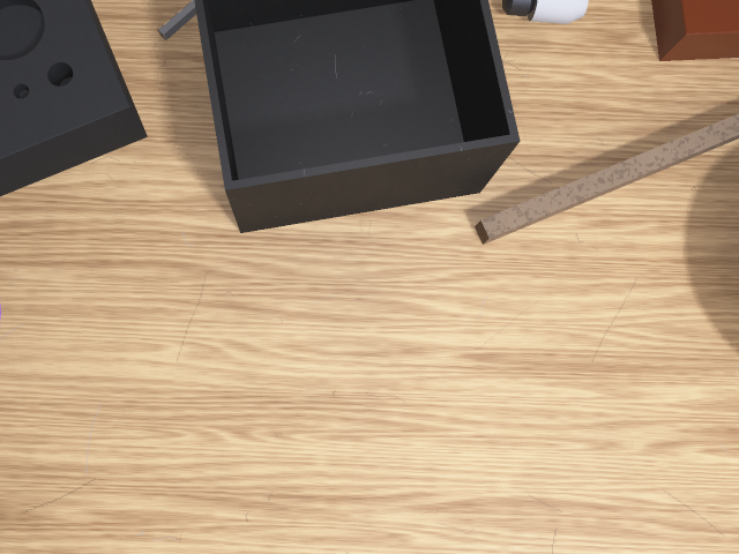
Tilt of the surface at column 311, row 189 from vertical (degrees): 0
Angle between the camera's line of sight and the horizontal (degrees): 79
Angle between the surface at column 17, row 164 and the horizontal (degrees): 90
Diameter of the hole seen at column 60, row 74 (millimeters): 11
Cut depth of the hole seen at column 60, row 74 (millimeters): 17
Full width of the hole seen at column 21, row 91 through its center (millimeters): 7
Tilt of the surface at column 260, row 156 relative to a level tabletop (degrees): 0
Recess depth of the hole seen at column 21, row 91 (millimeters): 7
